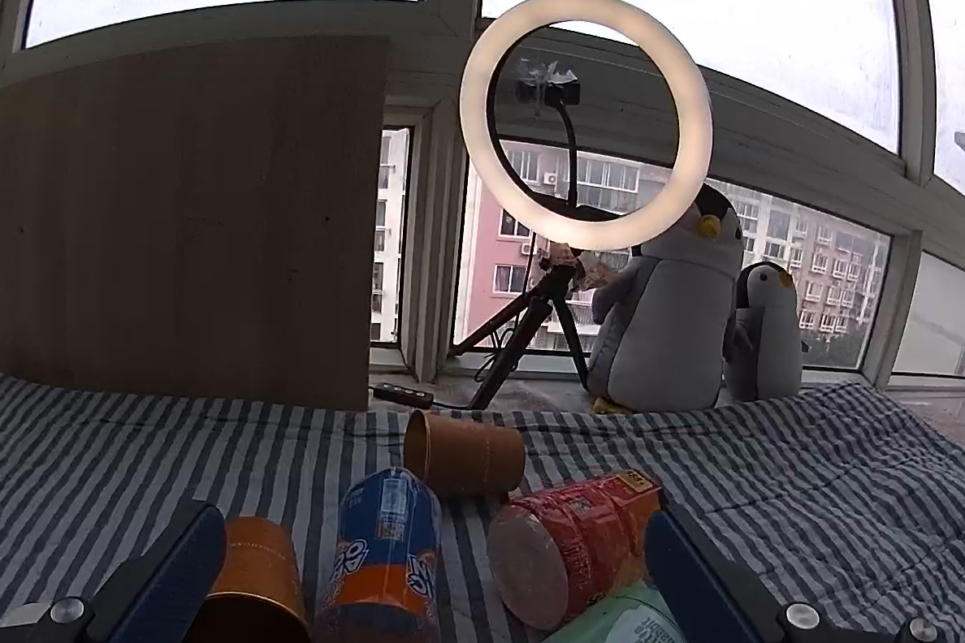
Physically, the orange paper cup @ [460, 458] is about 10.0 centimeters in length.
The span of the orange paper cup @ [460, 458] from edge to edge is 6.0 centimeters.
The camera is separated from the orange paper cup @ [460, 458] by 36.8 centimeters.
